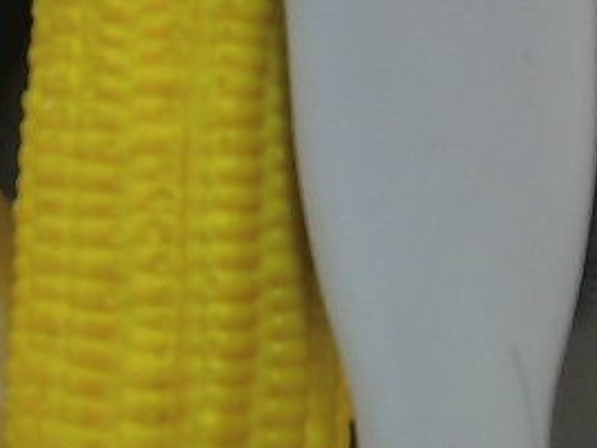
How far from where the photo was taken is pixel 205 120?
0.382 feet

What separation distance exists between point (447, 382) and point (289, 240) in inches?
0.98

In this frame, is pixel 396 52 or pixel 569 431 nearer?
pixel 396 52

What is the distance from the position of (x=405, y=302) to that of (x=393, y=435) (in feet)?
0.048

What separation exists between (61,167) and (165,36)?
0.020 meters

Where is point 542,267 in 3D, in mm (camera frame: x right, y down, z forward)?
(26, 5, 107)

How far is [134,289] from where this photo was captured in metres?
0.118

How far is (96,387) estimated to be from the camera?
11.9cm

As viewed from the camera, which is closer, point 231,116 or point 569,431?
point 231,116

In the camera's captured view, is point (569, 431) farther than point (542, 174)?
Yes

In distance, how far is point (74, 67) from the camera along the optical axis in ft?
0.392

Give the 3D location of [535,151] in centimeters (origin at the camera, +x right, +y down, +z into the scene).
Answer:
(2.5, -0.7, 10.5)

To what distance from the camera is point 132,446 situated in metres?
0.118

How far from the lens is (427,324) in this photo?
107 mm

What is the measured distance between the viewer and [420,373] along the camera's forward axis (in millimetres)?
108

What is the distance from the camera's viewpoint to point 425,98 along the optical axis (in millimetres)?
104

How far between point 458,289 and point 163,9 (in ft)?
0.149

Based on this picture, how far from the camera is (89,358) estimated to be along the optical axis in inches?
4.70

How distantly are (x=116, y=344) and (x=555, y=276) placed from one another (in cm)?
5.0

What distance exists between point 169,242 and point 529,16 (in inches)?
1.84

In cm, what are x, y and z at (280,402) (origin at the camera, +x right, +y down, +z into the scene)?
(-0.2, 2.1, 12.1)
